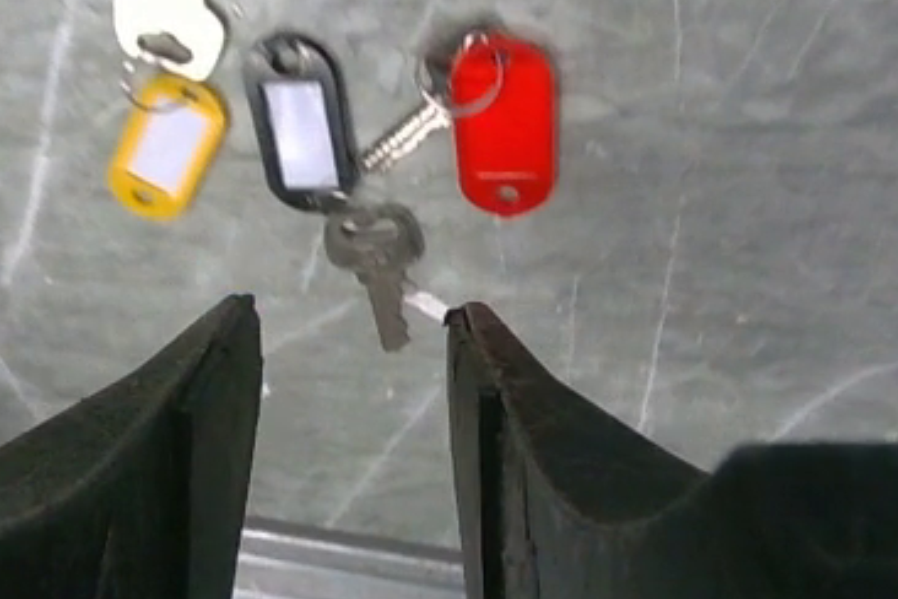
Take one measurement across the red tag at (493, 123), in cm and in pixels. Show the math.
Physical span ≈ 2.2 cm
Edge pixels: (455, 123), (555, 123)
Span in the image = 555 - 455 = 100 px
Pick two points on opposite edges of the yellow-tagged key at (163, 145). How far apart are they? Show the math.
Physical span ≈ 2.2 cm
Edge pixels: (127, 130), (208, 165)
Span in the image = √((208 - 127)² + (165 - 130)²) = 88 px
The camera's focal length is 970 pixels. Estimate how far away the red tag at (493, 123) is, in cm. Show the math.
Distance = focal length × physical span / span in the image = 970 × 2.2 / 100 = 21.3 cm
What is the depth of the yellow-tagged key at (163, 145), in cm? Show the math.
Distance = focal length × physical span / span in the image = 970 × 2.2 / 88 = 24.2 cm
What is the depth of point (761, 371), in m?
0.259
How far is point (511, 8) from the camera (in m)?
0.203
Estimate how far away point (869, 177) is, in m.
0.215
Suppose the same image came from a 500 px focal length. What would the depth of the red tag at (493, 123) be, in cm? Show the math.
Distance = focal length × physical span / span in the image = 500 × 2.2 / 100 = 11.0 cm
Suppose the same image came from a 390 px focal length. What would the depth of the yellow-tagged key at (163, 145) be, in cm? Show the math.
Distance = focal length × physical span / span in the image = 390 × 2.2 / 88 = 9.8 cm
